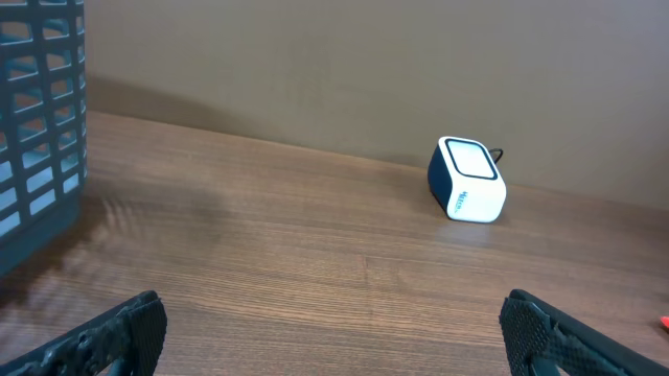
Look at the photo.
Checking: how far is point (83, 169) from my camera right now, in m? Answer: Around 0.322 m.
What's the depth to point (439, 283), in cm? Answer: Roughly 37.7 cm.
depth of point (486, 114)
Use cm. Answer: About 60.4 cm.
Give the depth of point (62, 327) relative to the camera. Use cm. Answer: 25.1 cm, roughly.
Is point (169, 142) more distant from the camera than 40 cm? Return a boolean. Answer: True
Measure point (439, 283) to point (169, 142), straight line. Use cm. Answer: Close to 45.2 cm.
